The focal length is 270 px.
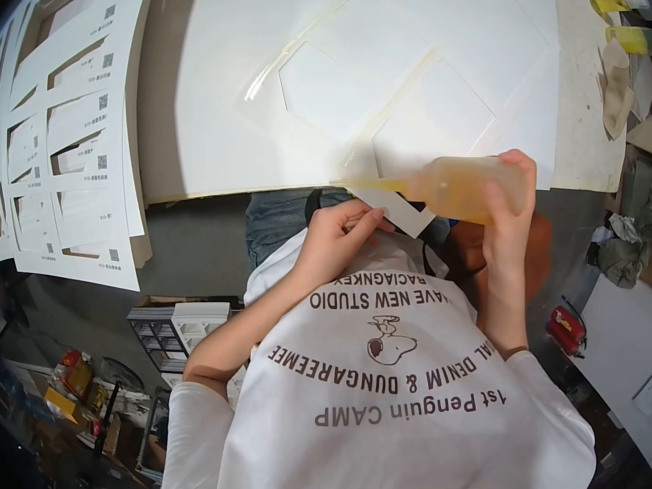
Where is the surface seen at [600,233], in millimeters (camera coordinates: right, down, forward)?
(2071, -68, 1285)

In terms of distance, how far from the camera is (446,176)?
0.216 m

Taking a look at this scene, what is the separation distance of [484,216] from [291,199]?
9.84 inches

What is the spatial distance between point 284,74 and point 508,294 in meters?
0.343

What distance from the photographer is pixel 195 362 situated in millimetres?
309

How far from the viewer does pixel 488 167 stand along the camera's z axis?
0.680 ft

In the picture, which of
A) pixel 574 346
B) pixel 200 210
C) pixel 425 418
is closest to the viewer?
pixel 425 418

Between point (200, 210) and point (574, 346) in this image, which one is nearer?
point (200, 210)

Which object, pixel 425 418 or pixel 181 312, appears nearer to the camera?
pixel 425 418

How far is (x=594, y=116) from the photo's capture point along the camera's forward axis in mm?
248

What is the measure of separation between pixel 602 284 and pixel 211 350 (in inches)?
95.65

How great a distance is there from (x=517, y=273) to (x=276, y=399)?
0.268 meters

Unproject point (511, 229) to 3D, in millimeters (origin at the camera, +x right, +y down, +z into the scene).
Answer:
(173, -14, 214)

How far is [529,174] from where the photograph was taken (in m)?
0.203

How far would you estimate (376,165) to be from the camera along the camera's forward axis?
0.899 ft

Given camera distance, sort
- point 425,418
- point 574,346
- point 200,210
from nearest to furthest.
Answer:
point 425,418, point 200,210, point 574,346

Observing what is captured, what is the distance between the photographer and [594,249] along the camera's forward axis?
1367mm

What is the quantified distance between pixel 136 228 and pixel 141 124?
0.133 m

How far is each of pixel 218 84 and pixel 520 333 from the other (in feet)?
1.545

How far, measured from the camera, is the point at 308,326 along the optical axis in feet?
0.788

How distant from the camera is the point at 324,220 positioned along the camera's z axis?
0.282 m

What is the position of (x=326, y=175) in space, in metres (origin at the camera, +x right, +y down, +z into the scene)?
(0.000, -0.071, 0.278)
